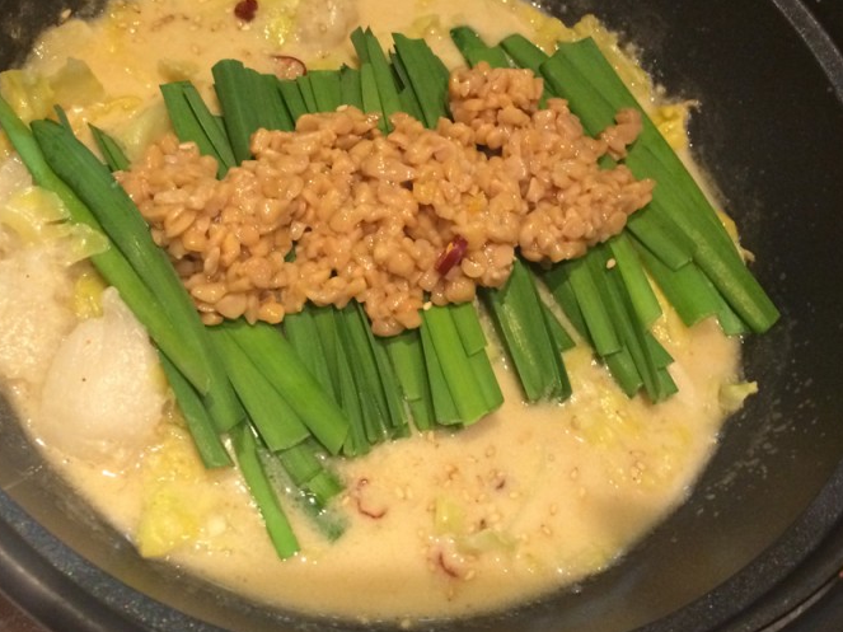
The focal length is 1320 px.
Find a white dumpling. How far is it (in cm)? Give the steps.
Location: (102, 389)
Opposite edges: (83, 458), (121, 299)
Apparent span = sqrt((121 - 83)**2 + (458 - 299)**2) = 163 px
True span ~ 3.5 cm
Distance from the camera = focal length * true span / apparent span = 1320 * 3.5 / 163 = 28.3 cm
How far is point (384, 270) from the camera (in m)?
0.30
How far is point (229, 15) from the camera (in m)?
0.35
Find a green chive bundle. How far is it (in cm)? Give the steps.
Location: (335, 347)
Opposite edges: (101, 276), (745, 268)
Apparent span = sqrt((745 - 101)**2 + (276 - 268)**2) = 644 px
True span ~ 14.7 cm
Distance from the camera = focal length * true span / apparent span = 1320 * 14.7 / 644 = 30.1 cm
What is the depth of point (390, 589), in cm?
28.5
